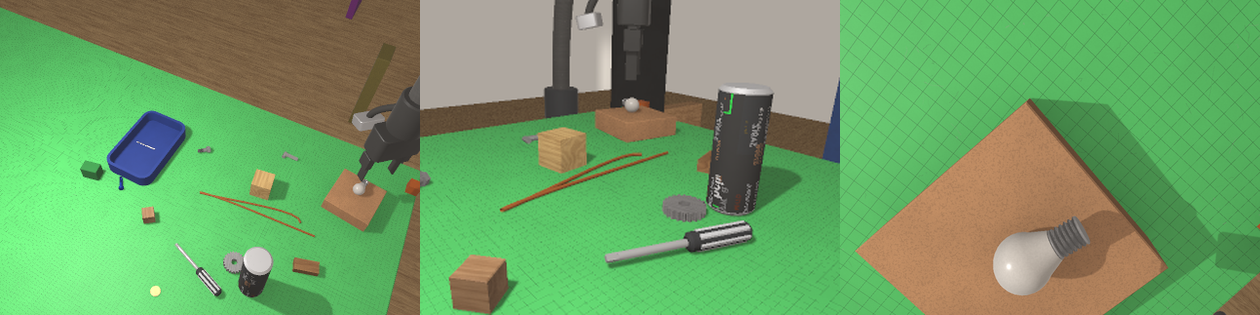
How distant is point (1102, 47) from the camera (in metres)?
0.169

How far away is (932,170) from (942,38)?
0.071m

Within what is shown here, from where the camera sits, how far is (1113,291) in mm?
162

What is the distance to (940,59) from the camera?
0.553 ft

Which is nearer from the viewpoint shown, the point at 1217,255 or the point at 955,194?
the point at 955,194

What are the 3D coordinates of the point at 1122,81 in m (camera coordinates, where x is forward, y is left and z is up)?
(0.173, -0.039, 0.040)

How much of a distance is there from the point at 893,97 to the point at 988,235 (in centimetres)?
8.9

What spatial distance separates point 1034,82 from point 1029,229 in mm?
76

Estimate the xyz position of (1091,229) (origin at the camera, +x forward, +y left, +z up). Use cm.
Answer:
(15.4, -2.0, -3.4)

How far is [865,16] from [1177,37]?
0.522ft

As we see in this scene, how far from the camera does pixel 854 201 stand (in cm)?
18.5

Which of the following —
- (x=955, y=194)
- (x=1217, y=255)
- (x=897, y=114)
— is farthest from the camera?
(x=1217, y=255)

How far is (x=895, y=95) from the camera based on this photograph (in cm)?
17.2

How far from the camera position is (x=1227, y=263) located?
7.83 inches

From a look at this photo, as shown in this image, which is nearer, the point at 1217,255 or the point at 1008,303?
the point at 1008,303

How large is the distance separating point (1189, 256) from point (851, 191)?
20.2 centimetres

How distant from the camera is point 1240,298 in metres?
1.172

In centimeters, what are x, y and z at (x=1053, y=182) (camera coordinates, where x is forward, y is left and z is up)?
(14.9, -0.2, -1.2)

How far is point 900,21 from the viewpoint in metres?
0.164

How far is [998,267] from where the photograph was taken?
5.27 inches

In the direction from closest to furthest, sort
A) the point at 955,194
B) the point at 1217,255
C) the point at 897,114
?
the point at 955,194 < the point at 897,114 < the point at 1217,255

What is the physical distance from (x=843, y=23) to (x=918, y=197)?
0.097m
